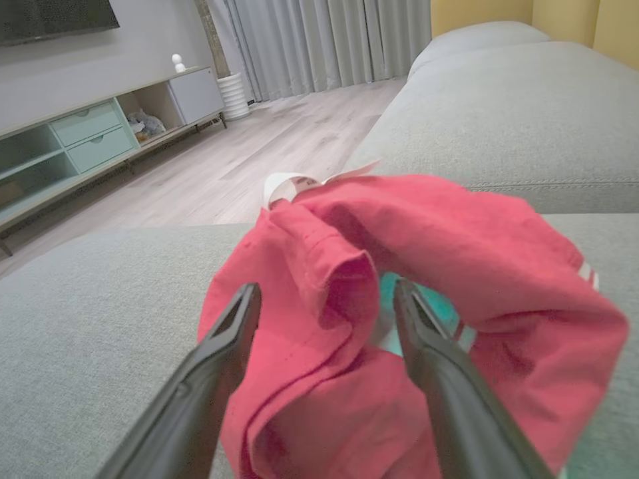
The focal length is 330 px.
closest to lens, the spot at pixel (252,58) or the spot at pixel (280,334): the spot at pixel (280,334)
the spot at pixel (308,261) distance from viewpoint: 3.9 in
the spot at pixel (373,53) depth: 123.4 in
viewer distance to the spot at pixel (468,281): 4.5 in
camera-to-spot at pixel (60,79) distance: 78.7 in
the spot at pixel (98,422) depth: 6.9 in
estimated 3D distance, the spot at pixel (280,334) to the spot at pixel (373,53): 138.5 in
